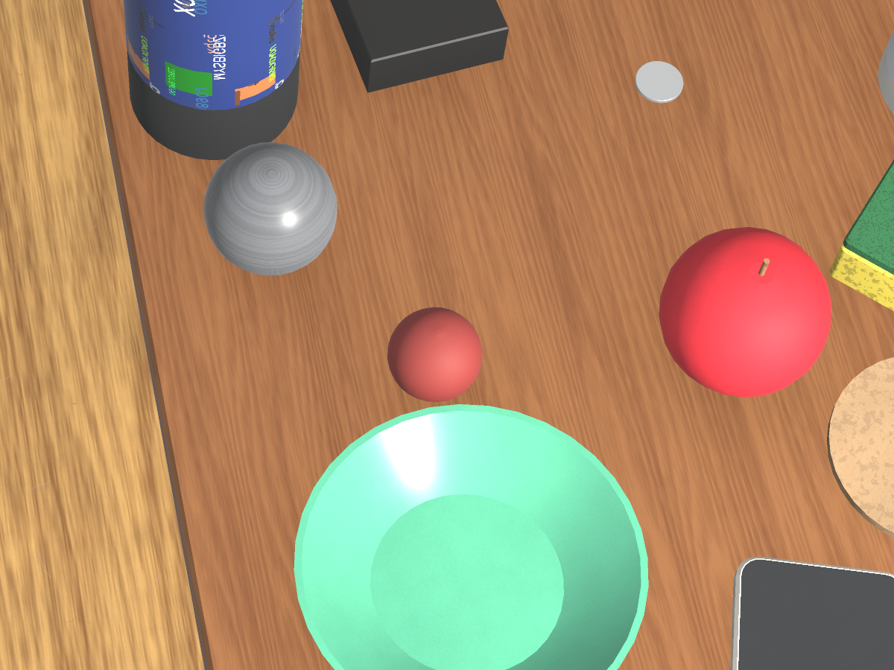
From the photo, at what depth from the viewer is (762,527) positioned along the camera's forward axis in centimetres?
93.9

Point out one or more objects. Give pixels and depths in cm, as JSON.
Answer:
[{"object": "plate", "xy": [470, 549], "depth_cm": 91.9}]

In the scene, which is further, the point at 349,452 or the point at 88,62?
the point at 88,62

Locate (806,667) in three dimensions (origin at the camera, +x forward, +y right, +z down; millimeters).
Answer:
(903, 144, 134)

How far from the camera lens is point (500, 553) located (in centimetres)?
91.9

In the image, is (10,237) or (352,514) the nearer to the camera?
(352,514)

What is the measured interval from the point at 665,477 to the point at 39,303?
94.1 centimetres

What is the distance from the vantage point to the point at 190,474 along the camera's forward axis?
0.928m

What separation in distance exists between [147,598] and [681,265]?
83.7cm

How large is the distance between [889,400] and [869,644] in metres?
0.115

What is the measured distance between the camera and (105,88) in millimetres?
1014

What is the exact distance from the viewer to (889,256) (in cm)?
97.0

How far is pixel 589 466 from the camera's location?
92.0cm

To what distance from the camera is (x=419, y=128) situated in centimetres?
101.8

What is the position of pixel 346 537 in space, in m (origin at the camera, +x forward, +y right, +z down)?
(0.908, -0.040, 0.082)

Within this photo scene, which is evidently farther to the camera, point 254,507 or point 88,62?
point 88,62

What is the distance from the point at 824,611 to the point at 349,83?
1.056 feet

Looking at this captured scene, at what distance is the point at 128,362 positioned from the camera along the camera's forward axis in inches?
69.62
